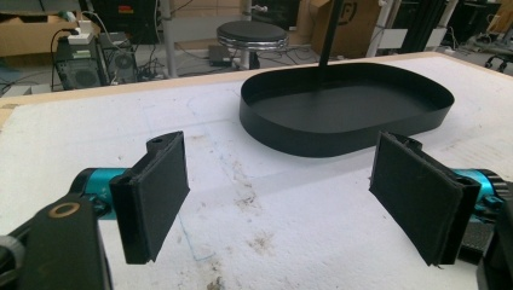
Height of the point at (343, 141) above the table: 19 millimetres
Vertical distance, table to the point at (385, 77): 15 millimetres
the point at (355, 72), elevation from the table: 19 millimetres
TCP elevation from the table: 89 millimetres
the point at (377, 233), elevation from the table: 0 millimetres
